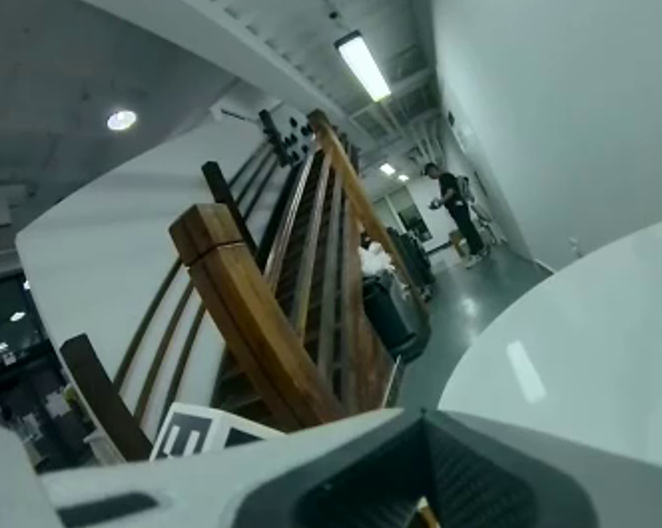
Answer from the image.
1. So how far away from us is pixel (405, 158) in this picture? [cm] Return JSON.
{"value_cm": 411.5}
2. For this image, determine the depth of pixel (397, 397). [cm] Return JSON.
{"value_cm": 177.6}
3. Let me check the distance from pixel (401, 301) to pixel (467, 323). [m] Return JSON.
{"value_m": 0.564}
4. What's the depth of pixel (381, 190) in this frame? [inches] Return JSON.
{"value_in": 168.3}
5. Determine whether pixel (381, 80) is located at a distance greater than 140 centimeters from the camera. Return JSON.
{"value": true}
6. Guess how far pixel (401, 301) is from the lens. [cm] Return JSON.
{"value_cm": 226.3}
